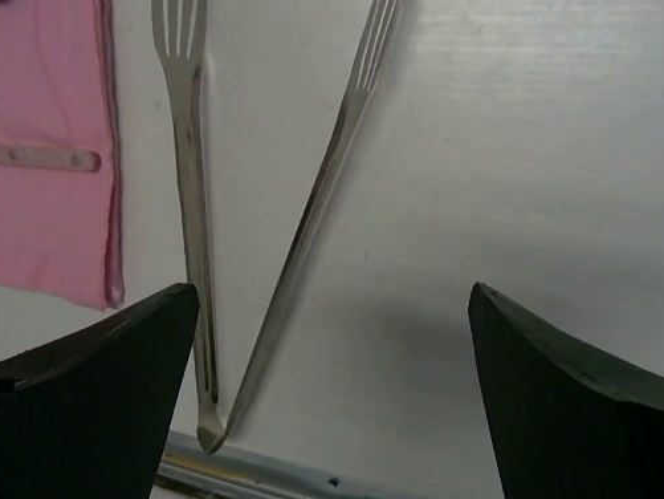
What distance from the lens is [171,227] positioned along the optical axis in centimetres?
30.8

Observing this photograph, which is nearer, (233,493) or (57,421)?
(57,421)

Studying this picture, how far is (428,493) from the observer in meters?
0.290

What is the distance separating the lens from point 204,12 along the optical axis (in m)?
0.273

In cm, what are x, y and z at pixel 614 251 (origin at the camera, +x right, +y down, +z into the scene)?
(13.0, 0.1, 23.3)

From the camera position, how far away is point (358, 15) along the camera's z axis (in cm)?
24.8

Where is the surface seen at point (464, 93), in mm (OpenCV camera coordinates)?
(62, -73, 240)

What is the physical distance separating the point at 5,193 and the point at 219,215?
0.502 feet

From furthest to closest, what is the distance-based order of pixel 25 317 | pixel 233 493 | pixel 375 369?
pixel 25 317 → pixel 233 493 → pixel 375 369

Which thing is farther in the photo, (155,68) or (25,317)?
(25,317)

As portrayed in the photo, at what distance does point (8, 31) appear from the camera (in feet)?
1.022

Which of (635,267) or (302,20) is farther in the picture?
(302,20)

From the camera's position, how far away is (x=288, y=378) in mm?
304

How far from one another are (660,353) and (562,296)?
51 mm

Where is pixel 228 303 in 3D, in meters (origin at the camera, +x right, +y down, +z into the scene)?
(-0.060, 0.031, 0.306)

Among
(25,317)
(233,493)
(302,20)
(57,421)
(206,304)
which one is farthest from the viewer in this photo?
(25,317)

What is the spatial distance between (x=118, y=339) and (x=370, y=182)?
178 mm

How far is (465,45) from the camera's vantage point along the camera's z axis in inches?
9.27

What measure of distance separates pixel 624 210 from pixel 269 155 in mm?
176

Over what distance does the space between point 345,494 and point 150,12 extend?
0.296 meters

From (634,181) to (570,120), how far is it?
0.039 m

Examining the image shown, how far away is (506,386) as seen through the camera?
4.56 inches

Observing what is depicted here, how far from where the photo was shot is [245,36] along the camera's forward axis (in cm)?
26.9
